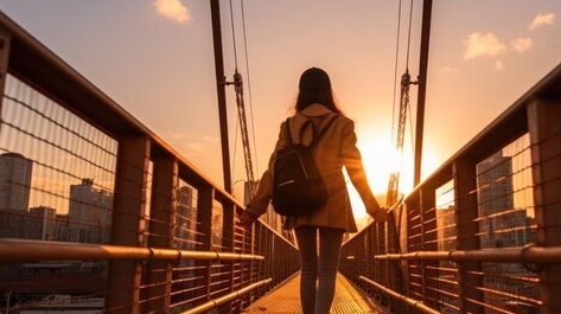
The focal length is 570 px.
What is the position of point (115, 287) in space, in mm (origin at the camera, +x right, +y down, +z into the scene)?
(-715, 568, 2495)

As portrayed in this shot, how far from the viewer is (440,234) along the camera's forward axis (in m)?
3.64

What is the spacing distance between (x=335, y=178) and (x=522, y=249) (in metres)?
1.30

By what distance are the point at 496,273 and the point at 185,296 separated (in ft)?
7.12

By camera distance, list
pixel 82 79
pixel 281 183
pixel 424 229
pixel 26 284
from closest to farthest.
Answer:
1. pixel 26 284
2. pixel 82 79
3. pixel 281 183
4. pixel 424 229

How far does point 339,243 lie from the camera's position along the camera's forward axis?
3.11 meters

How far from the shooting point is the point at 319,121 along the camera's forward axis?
3133 millimetres

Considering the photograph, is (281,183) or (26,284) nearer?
(26,284)

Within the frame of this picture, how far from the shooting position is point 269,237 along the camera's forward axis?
32.6 feet

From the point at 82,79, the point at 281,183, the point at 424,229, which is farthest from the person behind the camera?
the point at 424,229

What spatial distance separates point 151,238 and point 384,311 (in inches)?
142

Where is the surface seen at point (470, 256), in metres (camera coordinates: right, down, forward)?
(0.86, 0.45, 2.49)

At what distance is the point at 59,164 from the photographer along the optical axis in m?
1.81

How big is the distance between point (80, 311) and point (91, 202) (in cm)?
40

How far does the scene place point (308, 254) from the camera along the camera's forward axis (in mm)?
3170

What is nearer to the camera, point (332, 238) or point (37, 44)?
point (37, 44)

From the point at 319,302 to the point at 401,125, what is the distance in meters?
15.6

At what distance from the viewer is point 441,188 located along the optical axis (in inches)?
151

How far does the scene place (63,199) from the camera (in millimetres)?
1830

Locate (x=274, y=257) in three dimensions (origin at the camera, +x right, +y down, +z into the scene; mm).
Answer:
(-109, 1923, 10763)

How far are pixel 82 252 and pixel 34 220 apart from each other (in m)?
0.23

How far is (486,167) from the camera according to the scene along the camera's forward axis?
2.85 metres

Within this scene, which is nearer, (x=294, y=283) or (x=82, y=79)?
(x=82, y=79)
